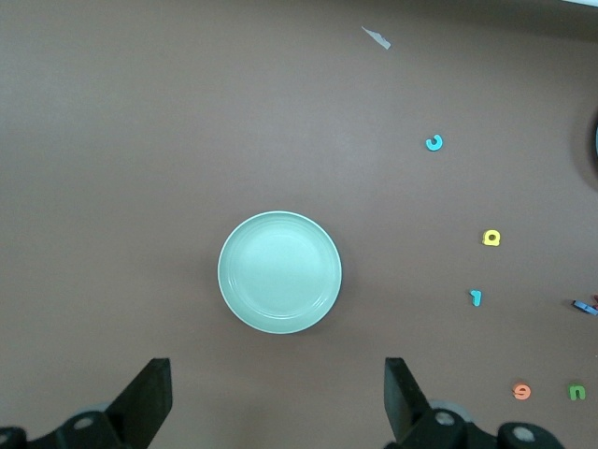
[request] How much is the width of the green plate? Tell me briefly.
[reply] Around 198 mm, I'd say.
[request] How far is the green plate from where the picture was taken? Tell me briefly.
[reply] Roughly 596 mm from the viewpoint.
